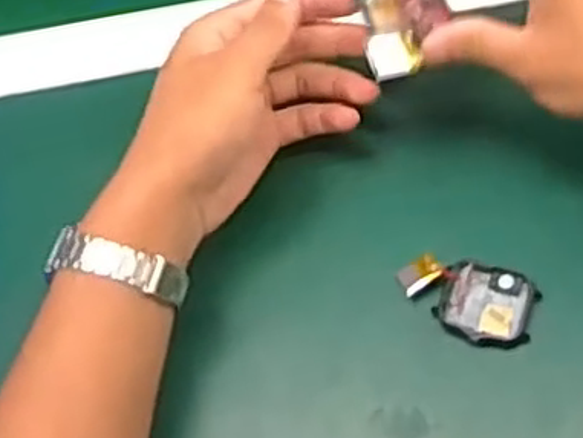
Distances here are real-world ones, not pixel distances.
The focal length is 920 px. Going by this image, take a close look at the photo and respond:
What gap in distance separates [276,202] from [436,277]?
9.6 centimetres

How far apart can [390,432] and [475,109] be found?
0.178 meters

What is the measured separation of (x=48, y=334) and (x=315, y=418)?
0.124 meters

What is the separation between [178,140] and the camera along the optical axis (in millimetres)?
416

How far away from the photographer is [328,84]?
47.6 centimetres

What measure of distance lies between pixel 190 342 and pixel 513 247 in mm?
166

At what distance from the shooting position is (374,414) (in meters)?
0.432

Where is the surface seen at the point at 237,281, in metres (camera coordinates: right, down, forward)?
(-0.025, 0.031, 0.474)

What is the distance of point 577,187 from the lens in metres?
0.459

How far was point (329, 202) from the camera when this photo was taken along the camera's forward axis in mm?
490

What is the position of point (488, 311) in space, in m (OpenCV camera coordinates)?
(0.097, 0.045, 0.442)

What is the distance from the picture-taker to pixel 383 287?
0.464m

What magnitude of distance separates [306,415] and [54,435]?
0.112m

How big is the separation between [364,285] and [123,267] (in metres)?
0.122

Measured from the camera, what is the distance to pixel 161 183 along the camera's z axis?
1.366 ft

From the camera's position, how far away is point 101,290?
16.07 inches

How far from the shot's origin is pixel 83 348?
399mm

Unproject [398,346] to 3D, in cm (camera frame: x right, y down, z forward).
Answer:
(5.3, 6.2, 44.6)
